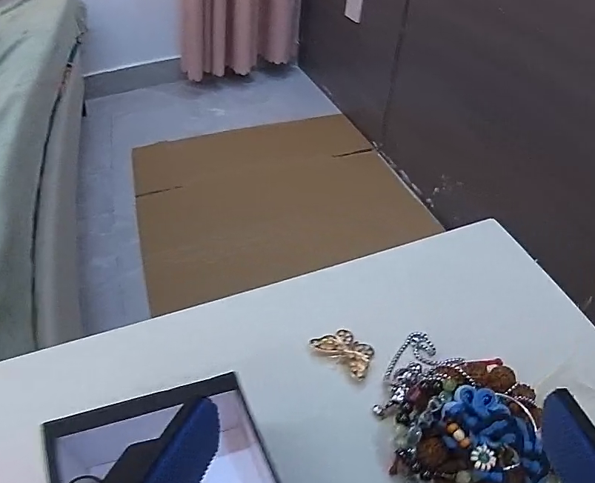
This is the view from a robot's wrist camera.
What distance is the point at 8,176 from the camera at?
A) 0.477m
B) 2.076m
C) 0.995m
A
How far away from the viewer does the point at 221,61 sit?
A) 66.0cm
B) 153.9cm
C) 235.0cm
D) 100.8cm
B
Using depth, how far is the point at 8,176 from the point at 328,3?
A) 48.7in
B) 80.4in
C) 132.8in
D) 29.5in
A
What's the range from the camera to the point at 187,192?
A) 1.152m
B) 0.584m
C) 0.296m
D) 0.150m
A
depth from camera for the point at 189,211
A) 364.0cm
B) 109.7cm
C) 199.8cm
B
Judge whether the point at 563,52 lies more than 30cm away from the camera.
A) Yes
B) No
A
